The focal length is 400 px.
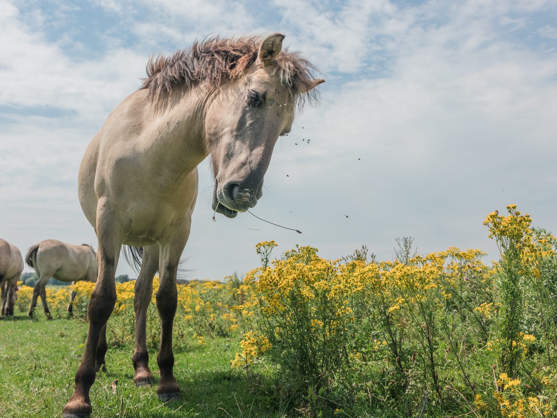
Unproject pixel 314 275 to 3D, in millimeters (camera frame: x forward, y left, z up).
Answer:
(3029, -270, -500)

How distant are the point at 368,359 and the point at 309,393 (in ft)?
3.57

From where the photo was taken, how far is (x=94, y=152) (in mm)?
4255

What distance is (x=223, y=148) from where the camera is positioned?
2.73m

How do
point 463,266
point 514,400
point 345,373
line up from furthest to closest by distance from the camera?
point 463,266 > point 345,373 > point 514,400

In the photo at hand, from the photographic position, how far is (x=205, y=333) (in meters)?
6.83

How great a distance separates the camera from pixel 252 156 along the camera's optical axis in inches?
100

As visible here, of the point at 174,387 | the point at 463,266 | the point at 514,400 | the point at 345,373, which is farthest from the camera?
the point at 463,266

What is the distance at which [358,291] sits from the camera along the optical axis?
11.6 feet

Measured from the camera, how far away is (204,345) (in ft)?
19.8

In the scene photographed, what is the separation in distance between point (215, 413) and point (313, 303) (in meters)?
1.22

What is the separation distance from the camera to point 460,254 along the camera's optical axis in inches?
168

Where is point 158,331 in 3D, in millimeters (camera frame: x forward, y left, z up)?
(6165, 1828, -1870)

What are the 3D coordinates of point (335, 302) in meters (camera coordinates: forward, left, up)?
(3.12, -0.45, -0.72)

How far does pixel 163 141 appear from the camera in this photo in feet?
10.6

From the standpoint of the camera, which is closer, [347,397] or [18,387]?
[347,397]

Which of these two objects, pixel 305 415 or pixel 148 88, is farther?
pixel 148 88

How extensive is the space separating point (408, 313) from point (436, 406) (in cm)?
67

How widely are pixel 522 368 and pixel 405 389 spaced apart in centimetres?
82

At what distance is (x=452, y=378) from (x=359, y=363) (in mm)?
707

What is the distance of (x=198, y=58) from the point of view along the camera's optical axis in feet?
11.3

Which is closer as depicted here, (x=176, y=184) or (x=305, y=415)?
(x=305, y=415)

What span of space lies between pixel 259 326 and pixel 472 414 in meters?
1.91
